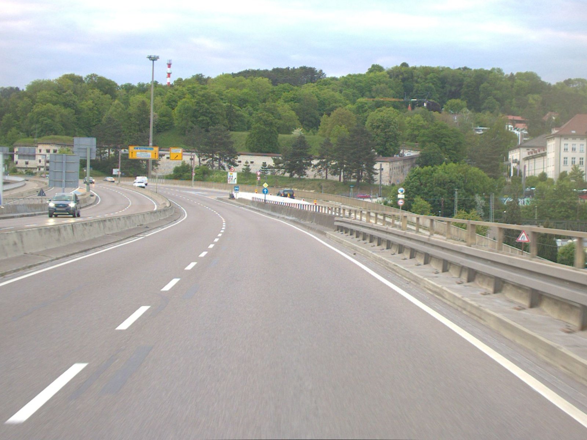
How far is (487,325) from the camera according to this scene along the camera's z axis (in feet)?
50.1

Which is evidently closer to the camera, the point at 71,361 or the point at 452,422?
the point at 452,422

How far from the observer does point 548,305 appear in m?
15.0

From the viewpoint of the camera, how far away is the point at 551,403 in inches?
372

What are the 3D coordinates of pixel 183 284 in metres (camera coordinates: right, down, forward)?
(-1.91, 1.12, 22.01)

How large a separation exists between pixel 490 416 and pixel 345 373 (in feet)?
7.39

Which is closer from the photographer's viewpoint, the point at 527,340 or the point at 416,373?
the point at 416,373

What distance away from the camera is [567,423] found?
8.65 meters

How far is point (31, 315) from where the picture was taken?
53.4ft

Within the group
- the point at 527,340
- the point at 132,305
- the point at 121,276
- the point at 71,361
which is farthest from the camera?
the point at 121,276

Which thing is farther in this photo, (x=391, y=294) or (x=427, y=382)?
(x=391, y=294)

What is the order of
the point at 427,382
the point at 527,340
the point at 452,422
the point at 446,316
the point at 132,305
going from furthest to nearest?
the point at 132,305, the point at 446,316, the point at 527,340, the point at 427,382, the point at 452,422

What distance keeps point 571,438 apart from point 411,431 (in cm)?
104

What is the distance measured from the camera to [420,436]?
26.9 ft

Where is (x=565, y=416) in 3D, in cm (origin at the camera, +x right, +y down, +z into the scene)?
(193, 139, 891)

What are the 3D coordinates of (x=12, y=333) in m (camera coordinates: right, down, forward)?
(-3.16, 1.26, 14.15)

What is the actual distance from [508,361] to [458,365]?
1.81 feet

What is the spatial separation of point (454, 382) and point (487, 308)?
509 centimetres

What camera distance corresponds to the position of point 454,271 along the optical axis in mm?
22481

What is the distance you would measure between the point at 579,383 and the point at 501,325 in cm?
420

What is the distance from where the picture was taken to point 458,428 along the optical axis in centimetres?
845

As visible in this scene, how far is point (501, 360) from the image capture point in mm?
11943

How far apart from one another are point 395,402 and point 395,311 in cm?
777
